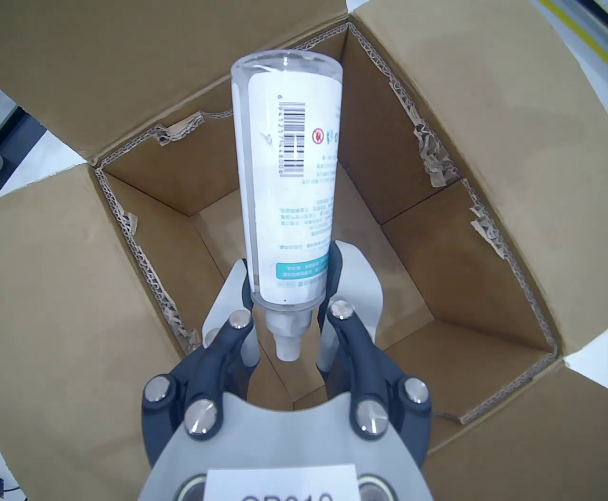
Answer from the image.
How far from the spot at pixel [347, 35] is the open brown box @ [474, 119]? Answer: A string stretched from the open brown box @ [474, 119] to the spot at pixel [347, 35] would measure 11.7cm.
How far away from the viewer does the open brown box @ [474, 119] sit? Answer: From the viewpoint of this photo, the open brown box @ [474, 119] is 15.1cm away.
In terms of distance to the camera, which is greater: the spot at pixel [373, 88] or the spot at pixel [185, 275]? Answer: In terms of distance to the camera, between the spot at pixel [373, 88] and the spot at pixel [185, 275] the larger belongs to the spot at pixel [185, 275].
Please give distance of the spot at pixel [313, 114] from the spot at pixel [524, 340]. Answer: The estimated distance from the spot at pixel [524, 340] to the spot at pixel [313, 114] is 22.7cm.
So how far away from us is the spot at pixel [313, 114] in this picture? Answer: From the look of it, the spot at pixel [313, 114] is 7.2cm from the camera.
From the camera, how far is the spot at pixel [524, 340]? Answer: Seen from the camera, the spot at pixel [524, 340] lies at a depth of 16.9cm.
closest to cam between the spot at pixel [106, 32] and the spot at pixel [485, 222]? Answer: For the spot at pixel [106, 32] versus the spot at pixel [485, 222], closer to the camera is the spot at pixel [106, 32].
